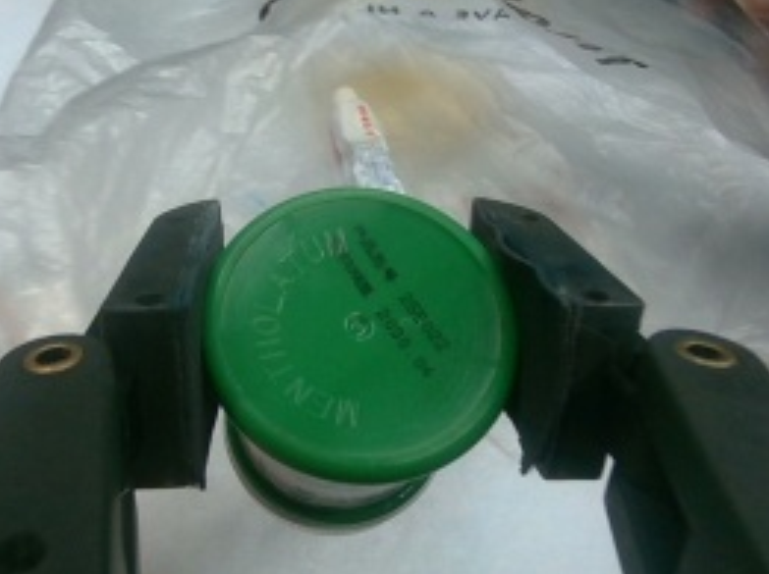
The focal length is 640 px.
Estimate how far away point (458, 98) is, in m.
0.375
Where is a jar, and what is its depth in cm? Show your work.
Location: (357, 331)
Opposite edges: (210, 375), (507, 301)
Apparent span = sqrt((507 - 210)^2 + (375 - 301)^2) = 306 px
Physical span: about 3.5 cm
Distance from the camera = focal length * physical span / apparent span = 640 * 3.5 / 306 = 7.3 cm
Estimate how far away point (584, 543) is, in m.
0.209
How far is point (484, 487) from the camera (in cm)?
21.8
